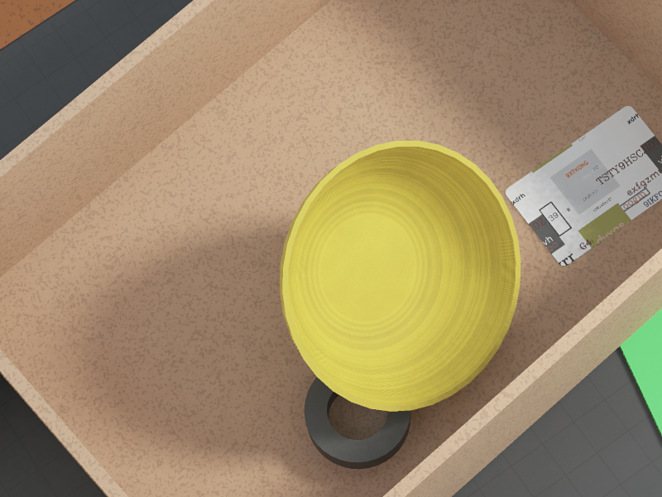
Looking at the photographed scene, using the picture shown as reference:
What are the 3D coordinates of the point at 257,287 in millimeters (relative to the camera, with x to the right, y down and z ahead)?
(-40, 21, 1194)

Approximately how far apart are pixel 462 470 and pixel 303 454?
3.83 inches

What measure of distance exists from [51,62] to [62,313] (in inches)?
5.84

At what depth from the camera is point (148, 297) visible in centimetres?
119.5

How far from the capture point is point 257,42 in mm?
1207

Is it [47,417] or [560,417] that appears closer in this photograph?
[47,417]

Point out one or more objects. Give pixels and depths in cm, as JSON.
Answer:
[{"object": "card", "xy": [592, 186], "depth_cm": 120.0}]

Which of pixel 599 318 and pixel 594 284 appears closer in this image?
pixel 599 318

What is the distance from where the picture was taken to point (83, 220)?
47.59 inches

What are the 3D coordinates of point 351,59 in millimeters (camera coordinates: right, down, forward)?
(11, -106, 1228)

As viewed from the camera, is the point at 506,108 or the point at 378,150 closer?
the point at 378,150

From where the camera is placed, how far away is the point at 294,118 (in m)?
1.22

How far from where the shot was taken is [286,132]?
3.996 feet

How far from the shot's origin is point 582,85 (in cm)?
121.8

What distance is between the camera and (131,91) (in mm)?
1130

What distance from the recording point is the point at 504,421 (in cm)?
108.4

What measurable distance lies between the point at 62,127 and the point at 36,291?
13.1 centimetres

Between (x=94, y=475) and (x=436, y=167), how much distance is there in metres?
0.24
